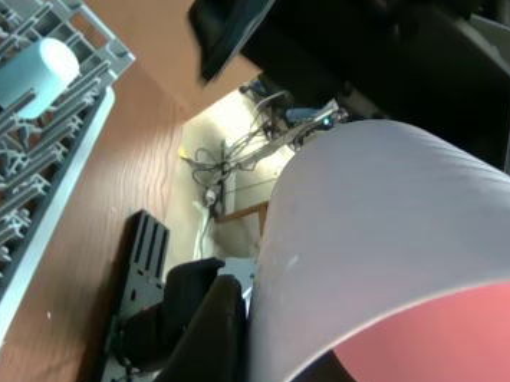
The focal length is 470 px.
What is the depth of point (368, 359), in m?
0.102
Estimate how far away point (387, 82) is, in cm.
19.6
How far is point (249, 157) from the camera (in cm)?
285.7
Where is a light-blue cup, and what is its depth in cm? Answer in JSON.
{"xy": [42, 69], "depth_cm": 52.8}
